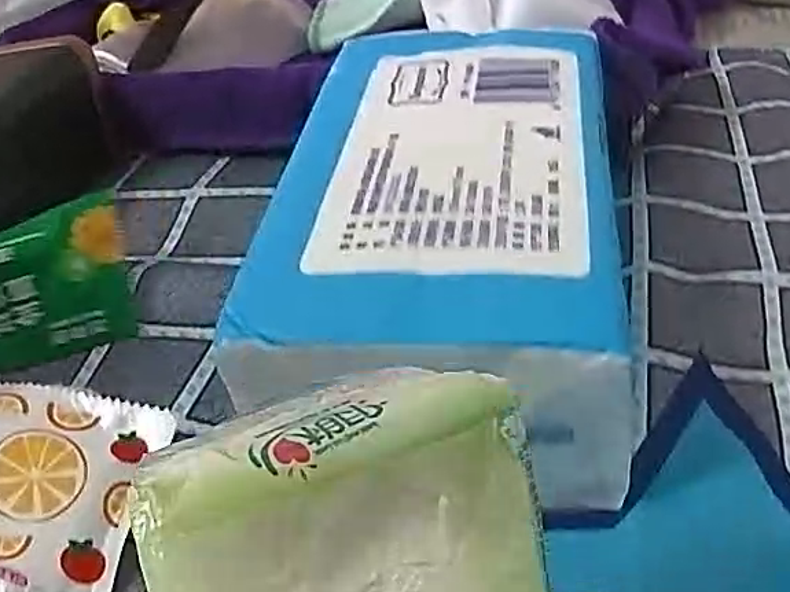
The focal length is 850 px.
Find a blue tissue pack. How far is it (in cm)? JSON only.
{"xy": [436, 227], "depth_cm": 19.1}
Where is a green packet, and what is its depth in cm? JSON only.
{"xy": [30, 296], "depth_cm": 26.1}
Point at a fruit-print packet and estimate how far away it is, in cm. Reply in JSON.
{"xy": [15, 518], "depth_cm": 20.3}
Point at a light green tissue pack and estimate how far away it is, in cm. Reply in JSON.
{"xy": [344, 574], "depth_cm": 9.8}
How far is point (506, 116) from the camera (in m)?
0.222
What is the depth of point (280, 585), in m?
0.098
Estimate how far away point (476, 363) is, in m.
0.169
